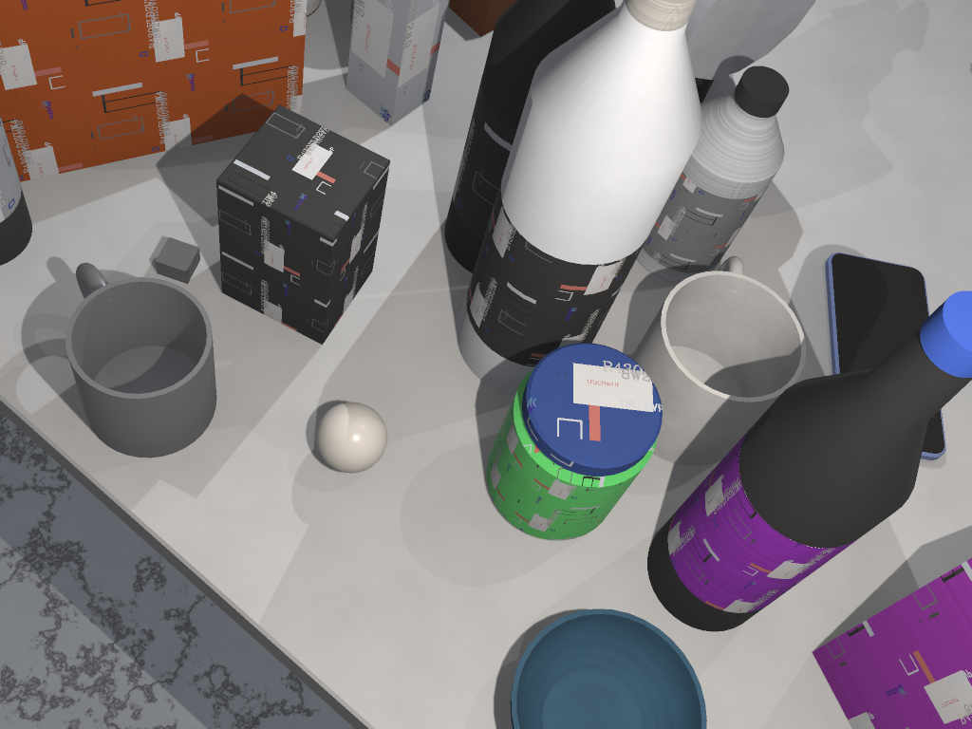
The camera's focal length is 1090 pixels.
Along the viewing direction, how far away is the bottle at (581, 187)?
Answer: ~53.4 cm.
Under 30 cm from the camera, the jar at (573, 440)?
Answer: No.
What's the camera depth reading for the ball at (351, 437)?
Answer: ~63.7 cm.
